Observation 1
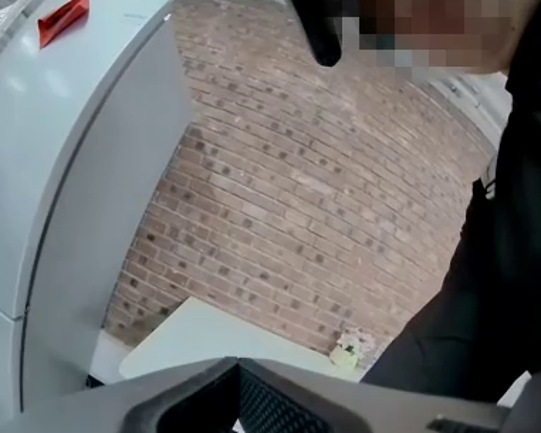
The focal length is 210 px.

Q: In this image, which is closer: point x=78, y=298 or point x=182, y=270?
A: Point x=78, y=298.
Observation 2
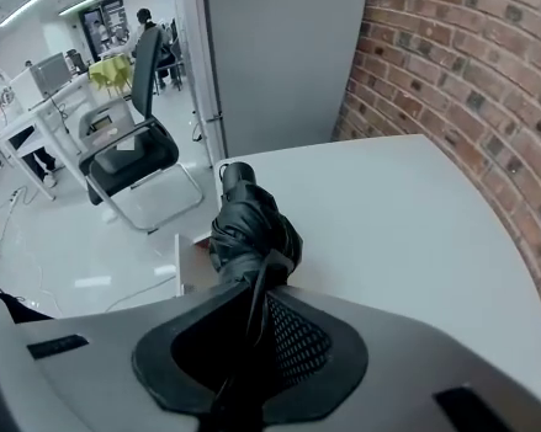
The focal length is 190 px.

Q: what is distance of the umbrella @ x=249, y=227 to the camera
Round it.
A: 0.11 metres.
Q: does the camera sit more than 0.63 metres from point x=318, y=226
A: No.
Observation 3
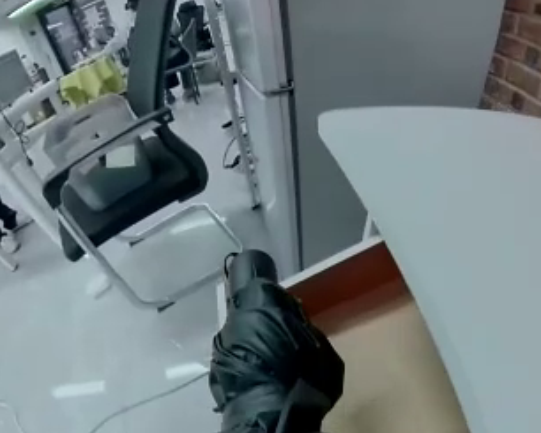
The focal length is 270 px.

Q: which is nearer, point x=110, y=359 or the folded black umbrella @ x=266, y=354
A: The folded black umbrella @ x=266, y=354.
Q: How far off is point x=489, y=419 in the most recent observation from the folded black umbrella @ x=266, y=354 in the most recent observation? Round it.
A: 0.10 metres.
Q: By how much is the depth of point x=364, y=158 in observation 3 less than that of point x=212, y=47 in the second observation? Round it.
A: 0.16 metres.
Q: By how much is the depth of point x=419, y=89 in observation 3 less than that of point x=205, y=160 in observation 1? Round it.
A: 0.39 metres.
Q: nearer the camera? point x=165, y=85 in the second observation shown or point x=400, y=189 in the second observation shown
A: Point x=400, y=189 in the second observation shown.
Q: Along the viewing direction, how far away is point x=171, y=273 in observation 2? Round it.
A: 0.94 metres.
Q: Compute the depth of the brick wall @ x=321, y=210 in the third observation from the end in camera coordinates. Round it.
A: 1.00 metres.
